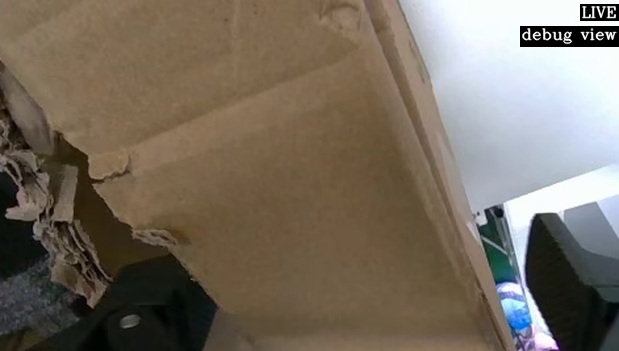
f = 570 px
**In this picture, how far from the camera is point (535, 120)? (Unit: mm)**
427 millimetres

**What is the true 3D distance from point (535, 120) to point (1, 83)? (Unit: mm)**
381 millimetres

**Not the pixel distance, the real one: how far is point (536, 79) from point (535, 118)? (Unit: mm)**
37 millimetres

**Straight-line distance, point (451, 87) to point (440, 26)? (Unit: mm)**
48 millimetres

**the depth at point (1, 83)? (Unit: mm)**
133 millimetres

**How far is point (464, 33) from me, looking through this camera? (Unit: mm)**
375 millimetres

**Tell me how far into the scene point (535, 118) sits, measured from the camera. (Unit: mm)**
428 millimetres

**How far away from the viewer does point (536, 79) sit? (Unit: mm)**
403 millimetres

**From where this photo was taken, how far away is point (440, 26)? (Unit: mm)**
371 millimetres

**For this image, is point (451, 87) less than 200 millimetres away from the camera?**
No

